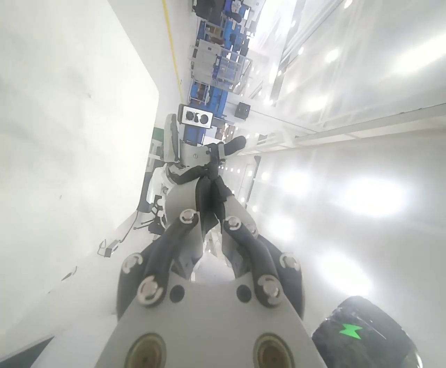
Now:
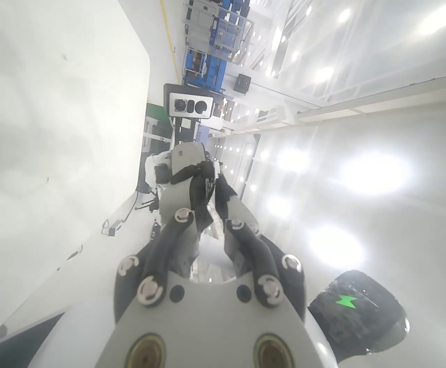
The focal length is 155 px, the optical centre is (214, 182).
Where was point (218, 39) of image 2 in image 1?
[220, 73]
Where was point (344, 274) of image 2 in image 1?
[348, 300]
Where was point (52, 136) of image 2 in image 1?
[70, 157]
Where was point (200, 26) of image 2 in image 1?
[205, 63]
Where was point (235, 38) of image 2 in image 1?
[235, 73]
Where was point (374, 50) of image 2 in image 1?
[362, 84]
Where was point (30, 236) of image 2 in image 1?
[37, 249]
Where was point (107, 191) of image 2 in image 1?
[110, 208]
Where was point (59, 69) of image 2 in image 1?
[84, 103]
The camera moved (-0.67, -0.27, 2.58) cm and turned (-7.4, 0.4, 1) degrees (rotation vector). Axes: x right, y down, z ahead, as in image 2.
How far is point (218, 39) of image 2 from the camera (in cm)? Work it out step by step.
Match in image 1: (220, 73)
Lens distortion: small
Corrected for the turn = (220, 73) rotated by (7.4, -0.4, -1) degrees = (217, 40)
Parallax in x = 217 - 218 = -1 px, too small to triangulate
Depth ~ 431.9 cm
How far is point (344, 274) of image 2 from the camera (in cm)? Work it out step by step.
Match in image 1: (348, 300)
Lens distortion: small
Corrected for the turn = (348, 300) rotated by (7.4, -0.4, -1) degrees = (337, 268)
Parallax in x = 337 - 344 = -7 px, too small to triangulate
Depth ~ 52.6 cm
